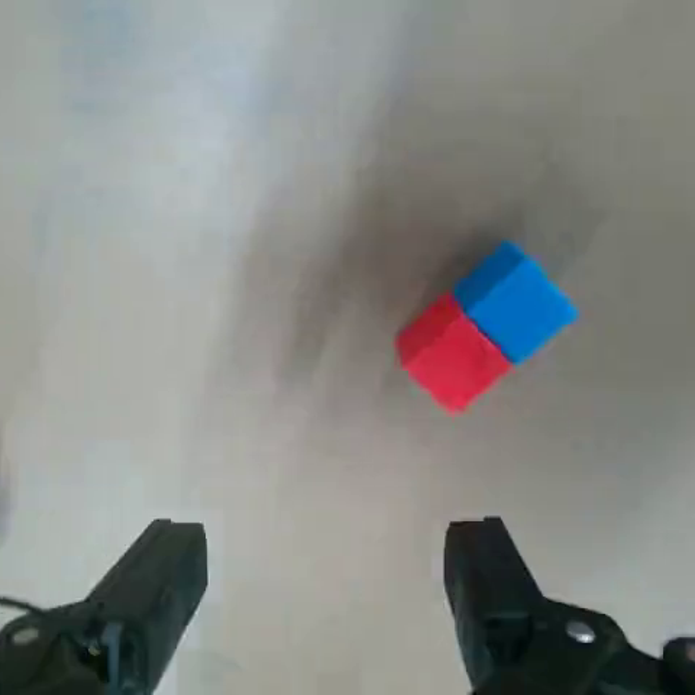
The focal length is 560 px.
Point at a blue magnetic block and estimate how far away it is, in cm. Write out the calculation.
Location: (517, 303)
Endpoints: (480, 266), (547, 340)
Size in pixels = sqrt((547 - 480)^2 + (340 - 266)^2) = 100 px
True size: about 4.4 cm
Depth = focal length * true size / size in pixels = 560 * 4.4 / 100 = 24.6 cm
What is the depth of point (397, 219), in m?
0.25
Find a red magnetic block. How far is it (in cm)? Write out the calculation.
Location: (452, 352)
Endpoints: (417, 319), (481, 392)
Size in pixels = sqrt((481 - 417)^2 + (392 - 319)^2) = 97 px
True size: about 4.5 cm
Depth = focal length * true size / size in pixels = 560 * 4.5 / 97 = 26.0 cm
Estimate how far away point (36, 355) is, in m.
0.27
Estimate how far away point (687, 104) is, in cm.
23.6
